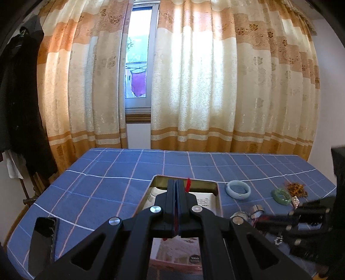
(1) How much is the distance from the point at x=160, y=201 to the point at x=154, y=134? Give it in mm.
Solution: Looks like 747 mm.
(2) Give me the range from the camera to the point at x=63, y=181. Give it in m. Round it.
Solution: 0.29 m, roughly.
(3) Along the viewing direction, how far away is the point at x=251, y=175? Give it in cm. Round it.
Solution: Estimated at 39 cm.
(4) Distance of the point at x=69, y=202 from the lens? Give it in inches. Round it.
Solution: About 9 in.
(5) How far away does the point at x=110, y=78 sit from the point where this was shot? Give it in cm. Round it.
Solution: 62 cm or so.
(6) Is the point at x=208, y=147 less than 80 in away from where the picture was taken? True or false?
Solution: true
